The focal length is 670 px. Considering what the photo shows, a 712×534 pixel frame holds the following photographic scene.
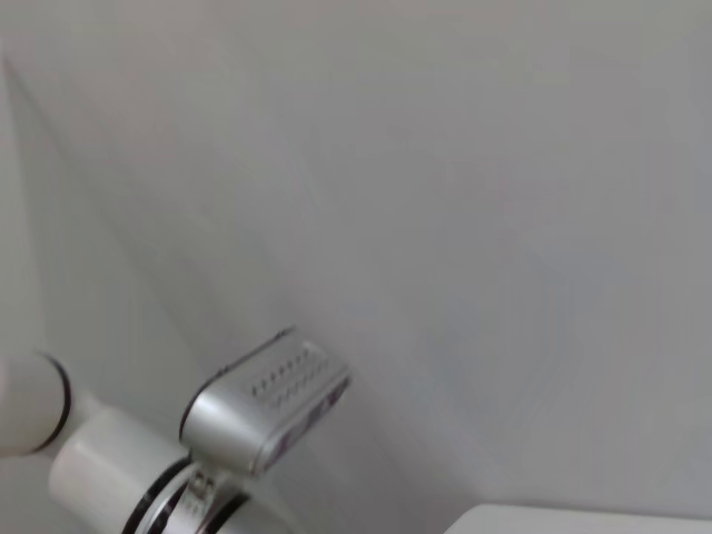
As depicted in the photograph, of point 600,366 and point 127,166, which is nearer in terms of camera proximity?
point 600,366

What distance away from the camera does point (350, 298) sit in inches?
30.39

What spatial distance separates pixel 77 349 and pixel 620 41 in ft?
3.002

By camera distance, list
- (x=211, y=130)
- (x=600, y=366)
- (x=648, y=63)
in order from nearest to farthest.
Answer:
(x=648, y=63) < (x=600, y=366) < (x=211, y=130)

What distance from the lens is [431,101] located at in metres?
0.531

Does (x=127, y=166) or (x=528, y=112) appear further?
(x=127, y=166)

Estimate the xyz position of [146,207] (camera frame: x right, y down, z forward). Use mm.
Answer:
(-302, -85, 941)

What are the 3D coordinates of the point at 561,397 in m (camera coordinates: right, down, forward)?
(0.178, 0.116, 0.609)

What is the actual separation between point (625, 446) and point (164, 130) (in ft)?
2.013

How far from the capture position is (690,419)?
1.672 feet

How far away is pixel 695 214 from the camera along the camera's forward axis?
1.370 ft

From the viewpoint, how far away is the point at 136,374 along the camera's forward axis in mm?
1048

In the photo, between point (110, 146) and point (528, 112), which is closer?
point (528, 112)

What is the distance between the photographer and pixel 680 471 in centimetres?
54.5

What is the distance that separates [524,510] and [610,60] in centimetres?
52.9

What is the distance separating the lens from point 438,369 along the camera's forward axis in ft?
2.399

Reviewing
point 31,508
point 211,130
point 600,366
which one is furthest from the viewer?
point 31,508

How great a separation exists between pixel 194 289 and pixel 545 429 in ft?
1.833

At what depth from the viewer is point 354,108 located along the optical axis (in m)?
0.598

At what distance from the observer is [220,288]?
954 millimetres

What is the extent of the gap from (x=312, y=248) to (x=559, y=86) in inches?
15.25

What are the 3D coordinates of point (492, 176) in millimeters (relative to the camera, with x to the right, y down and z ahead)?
(101, -72, 527)

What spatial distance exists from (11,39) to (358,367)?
668 mm
